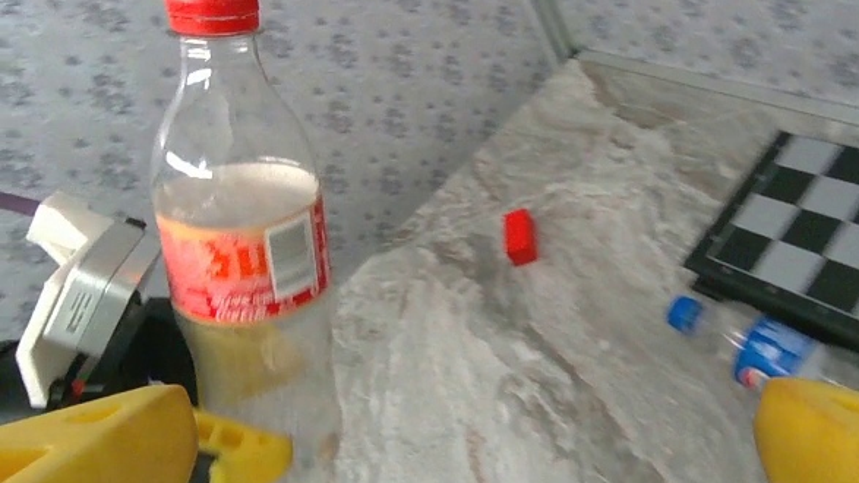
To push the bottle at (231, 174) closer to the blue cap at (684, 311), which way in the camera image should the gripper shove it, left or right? Right.
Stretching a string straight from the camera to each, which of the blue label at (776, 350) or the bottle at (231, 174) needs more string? The blue label.
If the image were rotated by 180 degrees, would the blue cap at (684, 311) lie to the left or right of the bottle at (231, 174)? Left.
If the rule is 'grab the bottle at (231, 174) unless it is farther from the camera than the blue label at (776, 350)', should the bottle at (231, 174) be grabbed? Yes.
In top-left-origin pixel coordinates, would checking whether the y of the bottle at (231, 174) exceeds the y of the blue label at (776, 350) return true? No.
